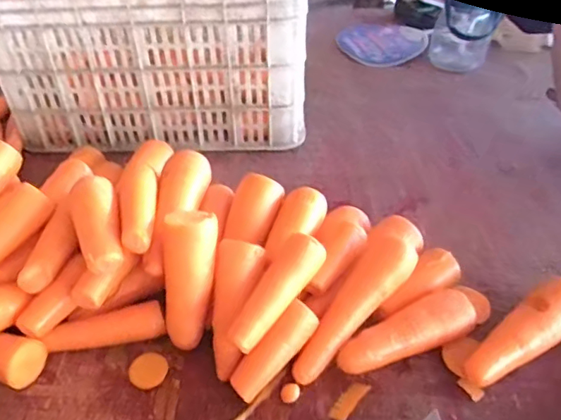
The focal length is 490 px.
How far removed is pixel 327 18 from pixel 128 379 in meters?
1.060

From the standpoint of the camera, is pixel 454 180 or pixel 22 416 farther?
pixel 454 180

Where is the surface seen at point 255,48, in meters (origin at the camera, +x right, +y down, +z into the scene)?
(-0.037, -0.241, 0.736)

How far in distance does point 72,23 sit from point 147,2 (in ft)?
0.383

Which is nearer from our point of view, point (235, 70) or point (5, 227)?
point (5, 227)

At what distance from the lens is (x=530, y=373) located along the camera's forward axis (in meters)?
0.532

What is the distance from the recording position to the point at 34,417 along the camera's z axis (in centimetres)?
48.9

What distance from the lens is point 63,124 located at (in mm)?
810

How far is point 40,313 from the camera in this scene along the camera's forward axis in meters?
0.522

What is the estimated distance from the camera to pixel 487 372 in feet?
1.645

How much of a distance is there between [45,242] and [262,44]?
0.417 metres

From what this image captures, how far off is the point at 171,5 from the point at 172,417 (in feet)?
1.779

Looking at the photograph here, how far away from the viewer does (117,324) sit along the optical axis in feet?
1.814

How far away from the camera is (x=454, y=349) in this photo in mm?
542

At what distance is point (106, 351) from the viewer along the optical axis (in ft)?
1.808

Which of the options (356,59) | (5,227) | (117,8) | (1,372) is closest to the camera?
(1,372)

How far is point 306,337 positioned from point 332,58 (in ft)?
2.403

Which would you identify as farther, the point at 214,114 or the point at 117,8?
the point at 214,114

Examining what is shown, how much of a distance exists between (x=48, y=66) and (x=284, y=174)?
1.327 ft

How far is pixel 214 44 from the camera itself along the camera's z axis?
2.393 feet

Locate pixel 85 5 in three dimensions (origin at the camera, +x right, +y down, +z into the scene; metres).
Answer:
(-0.279, -0.291, 0.687)

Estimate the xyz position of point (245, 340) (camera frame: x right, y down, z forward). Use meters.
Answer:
(-0.034, 0.129, 0.487)

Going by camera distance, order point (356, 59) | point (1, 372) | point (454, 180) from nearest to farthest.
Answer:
point (1, 372) → point (454, 180) → point (356, 59)
